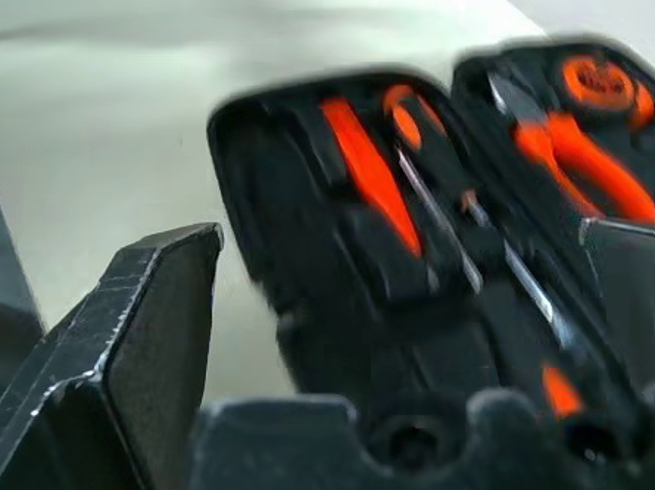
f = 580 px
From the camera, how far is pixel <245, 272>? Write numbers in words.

Twenty-eight centimetres

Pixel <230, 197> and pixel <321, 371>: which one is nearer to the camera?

Pixel <321, 371>

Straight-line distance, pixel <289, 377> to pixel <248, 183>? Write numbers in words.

Ten centimetres

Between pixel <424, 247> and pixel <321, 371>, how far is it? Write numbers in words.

Eight centimetres

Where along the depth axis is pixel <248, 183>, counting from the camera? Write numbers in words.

Thirty centimetres

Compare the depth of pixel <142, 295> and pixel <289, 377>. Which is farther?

Pixel <289, 377>

